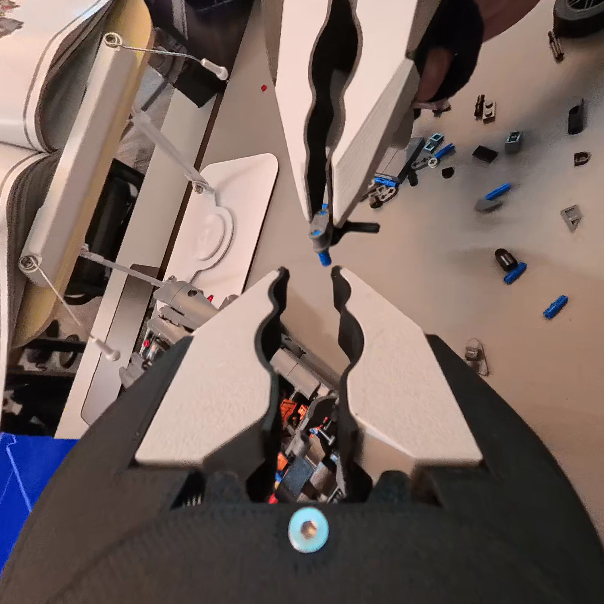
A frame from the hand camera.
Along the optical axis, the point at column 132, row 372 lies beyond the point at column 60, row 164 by 0.041 m.
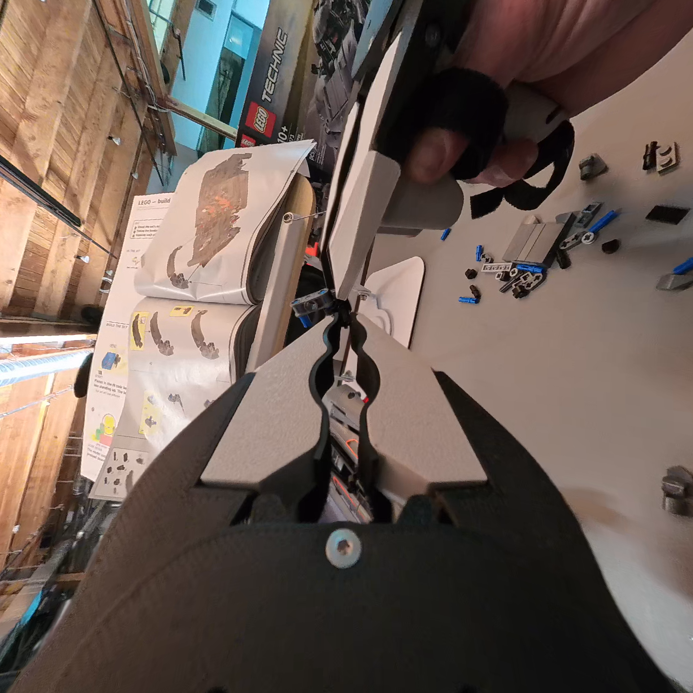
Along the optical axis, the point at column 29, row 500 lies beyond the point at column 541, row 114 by 4.754 m.
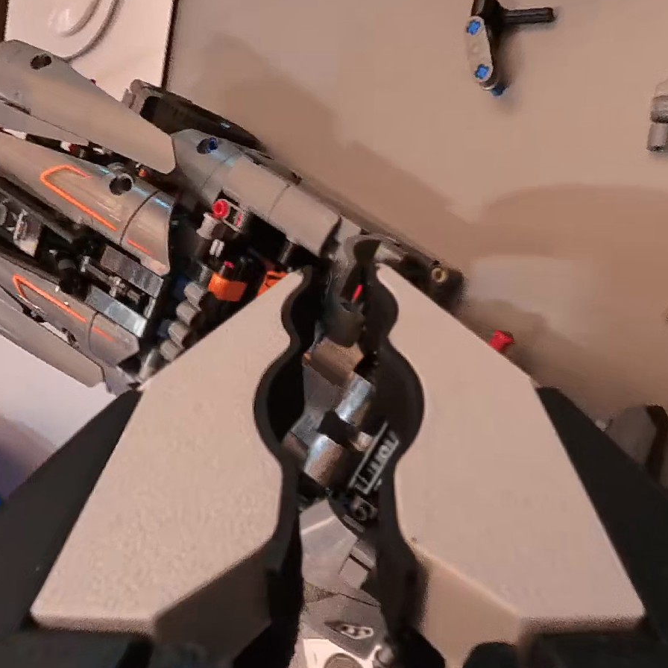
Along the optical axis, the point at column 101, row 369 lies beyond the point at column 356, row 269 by 0.044 m.
